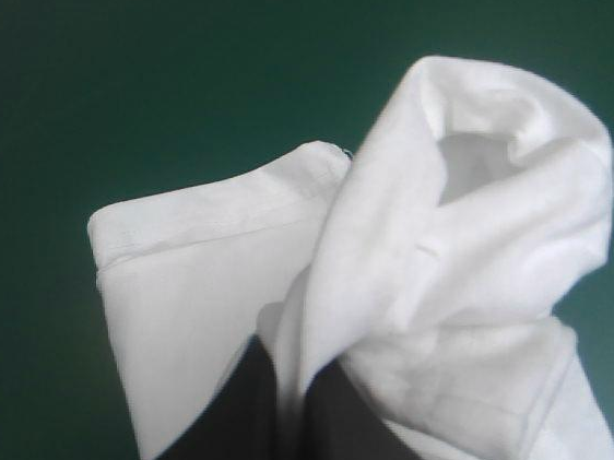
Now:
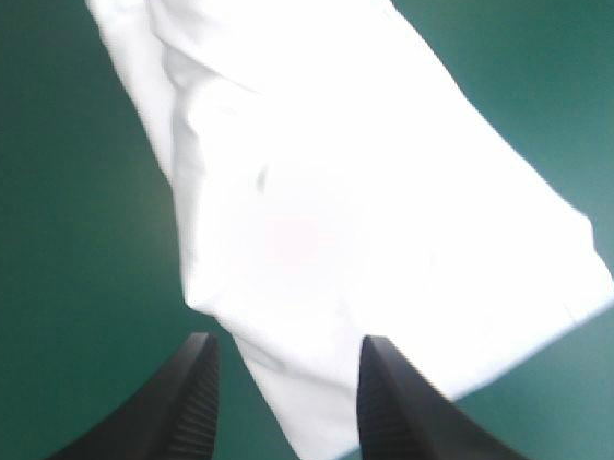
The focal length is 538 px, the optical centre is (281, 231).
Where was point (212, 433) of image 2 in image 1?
on the gripper
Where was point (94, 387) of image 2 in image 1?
out of view
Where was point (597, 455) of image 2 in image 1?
out of view
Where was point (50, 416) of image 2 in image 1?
out of view
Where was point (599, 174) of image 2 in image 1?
out of view
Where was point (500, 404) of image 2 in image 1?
out of view
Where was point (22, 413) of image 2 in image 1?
out of view
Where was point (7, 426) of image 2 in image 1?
out of view
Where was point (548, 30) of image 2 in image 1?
out of view
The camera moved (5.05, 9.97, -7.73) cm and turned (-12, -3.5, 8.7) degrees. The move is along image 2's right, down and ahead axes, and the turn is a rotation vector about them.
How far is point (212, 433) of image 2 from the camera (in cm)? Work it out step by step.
Match in image 1: it moves with the camera, so can't triangulate
Depth ≈ 11.7 cm
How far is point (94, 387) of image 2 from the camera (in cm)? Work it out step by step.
Match in image 1: out of view, so can't triangulate
Depth ≈ 30.3 cm
